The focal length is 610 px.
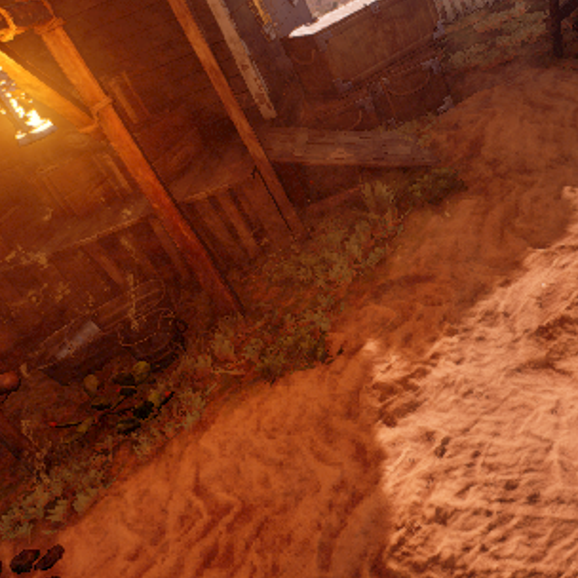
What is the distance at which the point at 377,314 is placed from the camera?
505 cm

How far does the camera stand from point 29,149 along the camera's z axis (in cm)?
851

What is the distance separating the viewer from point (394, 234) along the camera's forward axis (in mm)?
6019

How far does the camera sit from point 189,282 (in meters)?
7.00

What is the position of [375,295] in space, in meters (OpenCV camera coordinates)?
(0.78, 0.05, 5.31)

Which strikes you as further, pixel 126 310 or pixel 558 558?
pixel 126 310

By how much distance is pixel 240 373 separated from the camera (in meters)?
5.31

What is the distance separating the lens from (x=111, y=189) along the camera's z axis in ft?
25.4

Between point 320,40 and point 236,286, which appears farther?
point 320,40

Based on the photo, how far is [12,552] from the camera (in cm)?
490

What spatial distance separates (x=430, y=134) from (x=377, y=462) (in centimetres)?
444

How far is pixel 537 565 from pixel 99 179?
6.41 metres

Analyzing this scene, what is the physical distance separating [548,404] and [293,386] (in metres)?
2.01

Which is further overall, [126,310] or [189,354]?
[126,310]

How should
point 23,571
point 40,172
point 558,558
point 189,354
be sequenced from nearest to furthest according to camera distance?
point 558,558, point 23,571, point 189,354, point 40,172

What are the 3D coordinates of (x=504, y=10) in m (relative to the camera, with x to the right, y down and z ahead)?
(4.70, -6.11, 12.24)

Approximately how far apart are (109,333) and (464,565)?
421cm

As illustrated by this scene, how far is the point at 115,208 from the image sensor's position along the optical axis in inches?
290

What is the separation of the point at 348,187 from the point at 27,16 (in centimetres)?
373

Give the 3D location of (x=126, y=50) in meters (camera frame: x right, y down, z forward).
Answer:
(-1.87, -2.89, 7.67)

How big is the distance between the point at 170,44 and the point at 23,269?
305 centimetres

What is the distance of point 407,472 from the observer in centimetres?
363

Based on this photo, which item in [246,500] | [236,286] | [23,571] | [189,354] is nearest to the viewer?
[246,500]
